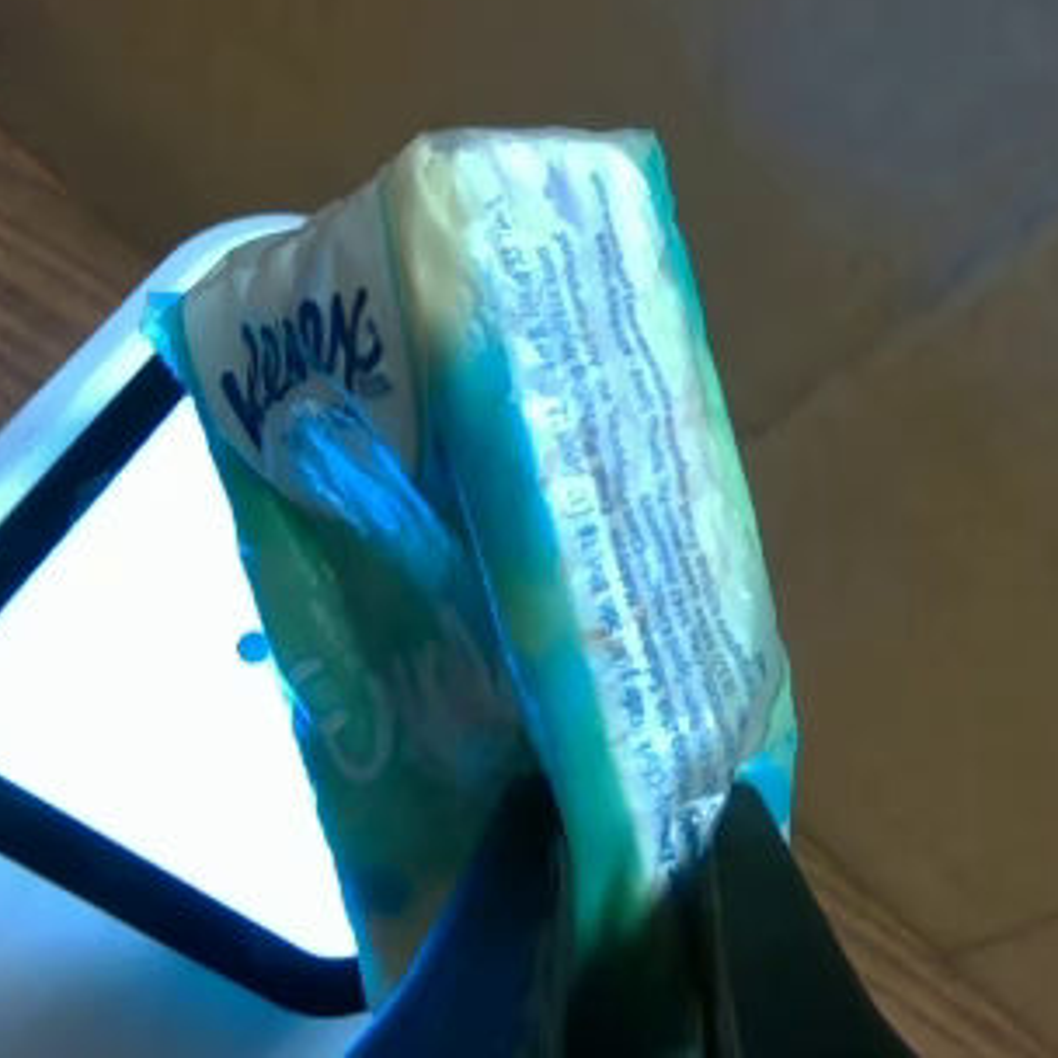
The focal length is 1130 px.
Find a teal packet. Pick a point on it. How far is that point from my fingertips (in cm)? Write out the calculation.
Where the fingertips would meet: at (666, 841), depth ≈ 9.5 cm
Teal packet: at (436, 349), depth ≈ 7.6 cm
Forward = object depth − fingertip depth = 7.6 − 9.5 = -1.9 cm
Right of the fingertips ≈ -1.6 cm
Down from the fingertips ≈ -4.0 cm
Straight-line distance = √(forward² + right² + down²) = √((-1.9)² + (-1.6)² + (-4.0)²) = 4.7 cm
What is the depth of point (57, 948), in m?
0.120
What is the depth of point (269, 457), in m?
0.093
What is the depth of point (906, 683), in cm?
24.8
